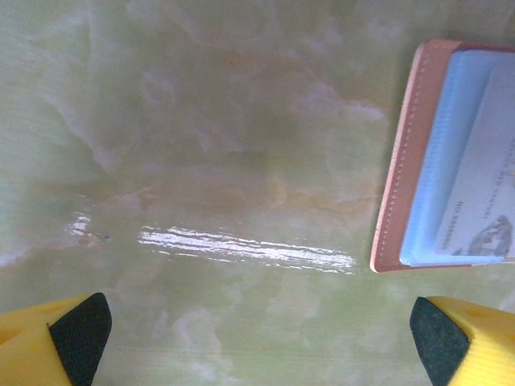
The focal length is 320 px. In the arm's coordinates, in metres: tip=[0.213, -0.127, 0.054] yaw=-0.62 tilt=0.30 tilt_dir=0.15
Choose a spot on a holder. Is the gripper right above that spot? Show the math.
Holder: at (394, 177)
Where the gripper would land: (238, 230)
Gap right in the image ≈ 0.070 m
Gap up in the image ≈ 0.022 m
Image right, in the arm's axes = (cos(yaw), sin(yaw)) = (cos(-0.62), sin(-0.62)) = (0.814, -0.581)
Image up, in the arm's axes = (-sin(yaw), cos(yaw)) = (0.581, 0.814)
Move = gap right × image right + gap up × image up = 0.070 × (0.814, -0.581) + 0.022 × (0.581, 0.814) = (0.070, -0.023) m
New position = tip + move = (0.213, -0.127) + (0.070, -0.023) = (0.283, -0.150) m
Length of the move = √(0.070² + (-0.023)²) = 0.074 m
Lined up (within 0.02 m)? 0.074 ≥ 0.02, so no
